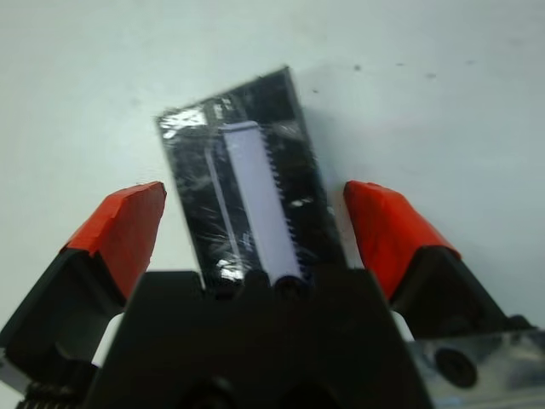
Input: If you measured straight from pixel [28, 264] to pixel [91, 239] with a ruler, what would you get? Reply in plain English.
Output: My estimate is 184 millimetres.
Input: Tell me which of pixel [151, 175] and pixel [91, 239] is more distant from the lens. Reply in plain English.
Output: It would be pixel [151, 175].
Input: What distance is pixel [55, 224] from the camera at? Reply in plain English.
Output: Its depth is about 193 millimetres.
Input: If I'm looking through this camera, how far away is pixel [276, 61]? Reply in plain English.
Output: The depth is 151 millimetres.
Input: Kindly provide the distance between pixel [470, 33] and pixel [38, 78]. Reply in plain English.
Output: The distance is about 289 millimetres.
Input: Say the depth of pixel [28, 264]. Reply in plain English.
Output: Depth: 201 millimetres.
